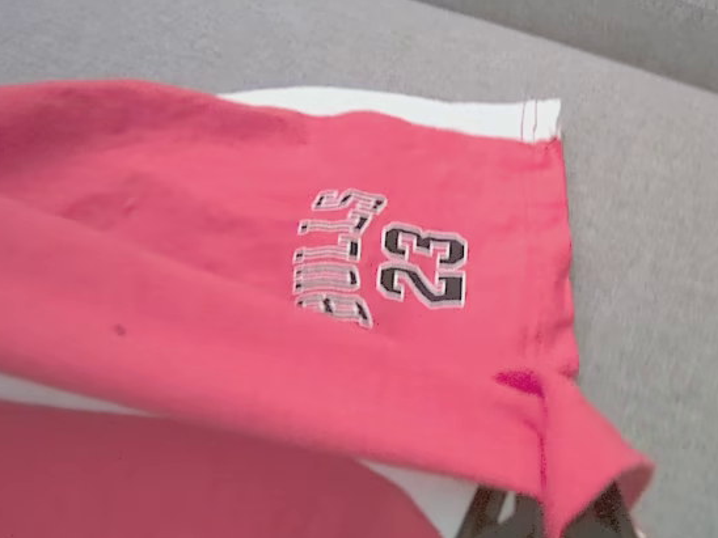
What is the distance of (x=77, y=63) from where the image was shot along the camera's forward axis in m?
0.357

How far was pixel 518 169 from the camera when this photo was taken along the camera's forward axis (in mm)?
287

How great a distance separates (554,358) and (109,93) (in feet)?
0.686

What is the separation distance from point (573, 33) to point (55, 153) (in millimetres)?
332

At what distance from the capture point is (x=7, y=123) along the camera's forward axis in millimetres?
297

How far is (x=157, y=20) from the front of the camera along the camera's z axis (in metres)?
0.376

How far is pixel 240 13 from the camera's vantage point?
376 millimetres

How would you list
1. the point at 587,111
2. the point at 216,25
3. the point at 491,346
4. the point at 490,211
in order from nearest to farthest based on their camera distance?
the point at 491,346 → the point at 490,211 → the point at 587,111 → the point at 216,25

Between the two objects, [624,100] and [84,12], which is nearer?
[624,100]

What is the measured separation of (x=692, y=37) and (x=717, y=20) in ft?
0.060

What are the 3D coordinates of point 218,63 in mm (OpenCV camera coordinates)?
(-62, -94, 351)

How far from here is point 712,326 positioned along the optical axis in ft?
0.766

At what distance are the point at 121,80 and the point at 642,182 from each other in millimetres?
223

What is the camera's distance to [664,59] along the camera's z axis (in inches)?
17.12

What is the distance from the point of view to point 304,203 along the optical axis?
0.282 m

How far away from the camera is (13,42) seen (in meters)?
0.372

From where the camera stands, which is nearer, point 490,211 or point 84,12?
point 490,211

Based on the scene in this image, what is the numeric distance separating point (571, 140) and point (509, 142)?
0.031m

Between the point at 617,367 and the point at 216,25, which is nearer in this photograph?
the point at 617,367

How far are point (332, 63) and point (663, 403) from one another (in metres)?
0.228

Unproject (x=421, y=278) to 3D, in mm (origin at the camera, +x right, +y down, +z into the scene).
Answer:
(23, 3, 253)

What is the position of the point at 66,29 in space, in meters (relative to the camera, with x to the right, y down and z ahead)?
(-0.134, -0.111, 0.375)

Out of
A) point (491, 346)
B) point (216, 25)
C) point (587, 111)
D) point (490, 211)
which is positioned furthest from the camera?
point (216, 25)
